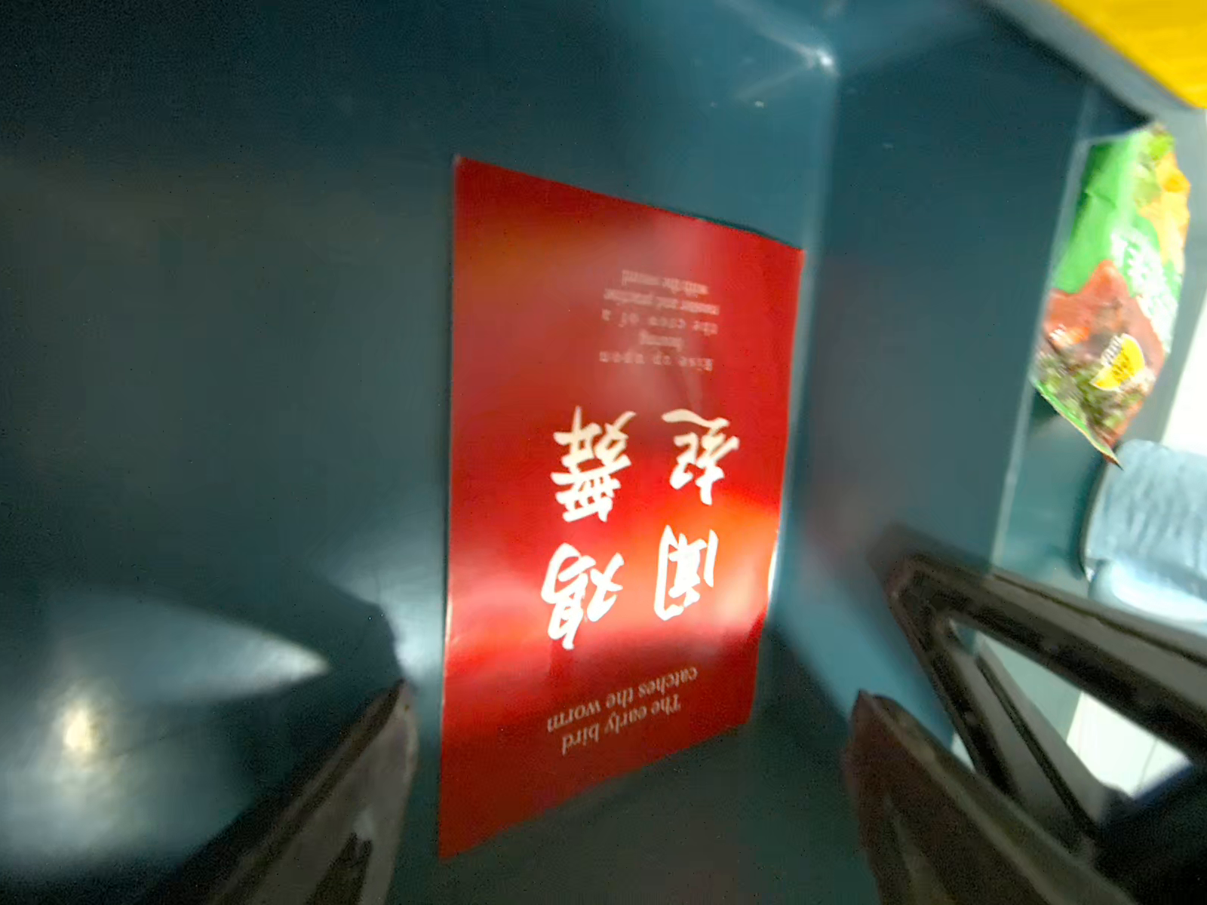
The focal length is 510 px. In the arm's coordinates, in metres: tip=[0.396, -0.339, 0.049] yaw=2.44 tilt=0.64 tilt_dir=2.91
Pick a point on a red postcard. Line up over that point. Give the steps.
Red postcard: at (623, 309)
Where the gripper would land: (563, 645)
Error right in the picture ≈ 0.016 m
Error up in the picture ≈ 0.072 m
Picture right, in the arm's axes = (cos(yaw), sin(yaw)) = (cos(2.44), sin(2.44)) = (-0.764, 0.645)
Picture up, in the arm's axes = (-sin(yaw), cos(yaw)) = (-0.645, -0.764)
Move = error right × picture right + error up × picture up = 0.016 × (-0.764, 0.645) + 0.072 × (-0.645, -0.764) = (-0.059, -0.045) m
New position = tip + move = (0.396, -0.339) + (-0.059, -0.045) = (0.337, -0.384) m
Length of the move = √((-0.059)² + (-0.045)²) = 0.074 m
Lined up to begin with (within 0.02 m)? 0.074 ≥ 0.02, so no
